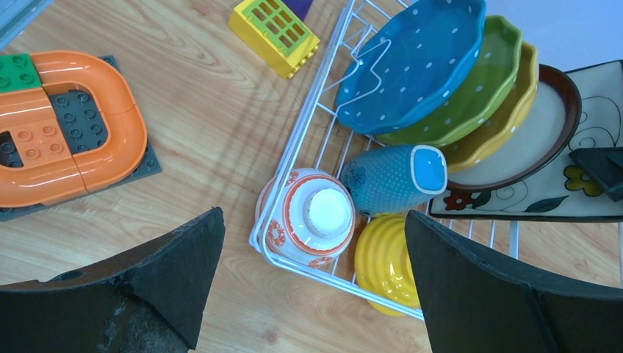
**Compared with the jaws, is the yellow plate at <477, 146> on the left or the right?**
right

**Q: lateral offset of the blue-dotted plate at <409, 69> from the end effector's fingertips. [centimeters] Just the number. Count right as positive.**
+10.4

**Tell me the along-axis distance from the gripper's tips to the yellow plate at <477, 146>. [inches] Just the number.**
6.3

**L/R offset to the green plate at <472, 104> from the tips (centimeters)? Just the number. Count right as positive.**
+16.2

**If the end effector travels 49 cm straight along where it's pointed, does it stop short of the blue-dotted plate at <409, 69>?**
No

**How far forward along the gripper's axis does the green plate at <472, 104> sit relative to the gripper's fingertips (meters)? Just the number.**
0.186

